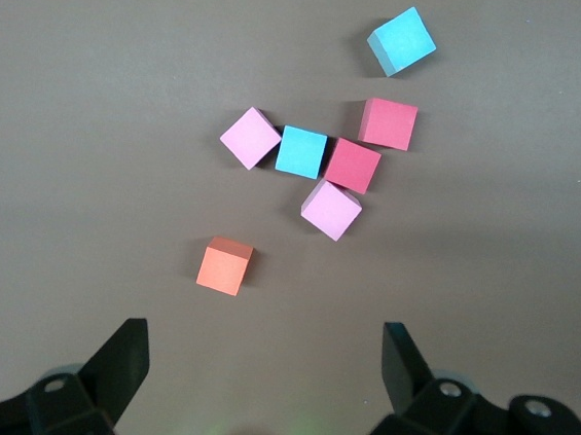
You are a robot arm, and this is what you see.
Relative move from jaws to the pink block at (252, 136), in m? Round it.

left: 0.04 / up: 0.10 / forward: 0.39

Along the viewing direction, how far away is the red block at (353, 165), in m? Round it. Digits only.

0.54

Along the approach axis only, how far from the fingertips to the orange block at (227, 257), in m? Round it. Digits only.

0.40

Which direction and how far sideways to align the fingertips with the orange block at (227, 257), in m? Round it.

left: 0.08

Shift needed to aim at the red block at (353, 165), excluding any forward motion, in m? Round it.

right: 0.09 / up: 0.07

